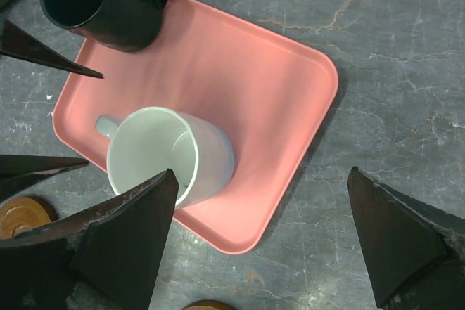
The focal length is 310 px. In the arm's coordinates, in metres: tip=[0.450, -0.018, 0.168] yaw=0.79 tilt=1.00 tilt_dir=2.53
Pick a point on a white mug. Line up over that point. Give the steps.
White mug: at (164, 139)
Going straight down, the gripper lands at: (304, 173)
Offset right in the picture ≈ -0.136 m
Offset up in the picture ≈ 0.035 m
Picture right, in the arm's axes = (cos(yaw), sin(yaw)) = (cos(0.79), sin(0.79)) = (0.704, 0.710)
Picture up, in the arm's axes = (-sin(yaw), cos(yaw)) = (-0.710, 0.704)
Move = offset right · picture right + offset up · picture up = -0.136 · (0.704, 0.710) + 0.035 · (-0.710, 0.704) = (-0.121, -0.072) m
New position = tip + move = (0.450, -0.018) + (-0.121, -0.072) = (0.329, -0.090) m
Length of the move = √((-0.121)² + (-0.072)²) = 0.141 m
Lined up to begin with (within 0.02 m)? 0.141 ≥ 0.02, so no
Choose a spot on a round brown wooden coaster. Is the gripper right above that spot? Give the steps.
Round brown wooden coaster: at (27, 211)
Going straight down, the gripper lands at: (304, 173)
Offset right in the picture ≈ -0.357 m
Offset up in the picture ≈ -0.049 m
Picture right, in the arm's axes = (cos(yaw), sin(yaw)) = (cos(0.79), sin(0.79)) = (0.704, 0.710)
Picture up, in the arm's axes = (-sin(yaw), cos(yaw)) = (-0.710, 0.704)
Move = offset right · picture right + offset up · picture up = -0.357 · (0.704, 0.710) + (-0.049) · (-0.710, 0.704) = (-0.217, -0.288) m
New position = tip + move = (0.450, -0.018) + (-0.217, -0.288) = (0.233, -0.306) m
Length of the move = √((-0.217)² + (-0.288)²) = 0.361 m
Lined up (within 0.02 m)? 0.361 ≥ 0.02, so no
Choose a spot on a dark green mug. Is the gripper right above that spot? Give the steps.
Dark green mug: at (103, 5)
Going straight down, the gripper lands at: (304, 173)
Offset right in the picture ≈ -0.169 m
Offset up in the picture ≈ 0.154 m
Picture right, in the arm's axes = (cos(yaw), sin(yaw)) = (cos(0.79), sin(0.79)) = (0.704, 0.710)
Picture up, in the arm's axes = (-sin(yaw), cos(yaw)) = (-0.710, 0.704)
Move = offset right · picture right + offset up · picture up = -0.169 · (0.704, 0.710) + 0.154 · (-0.710, 0.704) = (-0.228, -0.012) m
New position = tip + move = (0.450, -0.018) + (-0.228, -0.012) = (0.222, -0.030) m
Length of the move = √((-0.228)² + (-0.012)²) = 0.228 m
Lined up (within 0.02 m)? 0.228 ≥ 0.02, so no
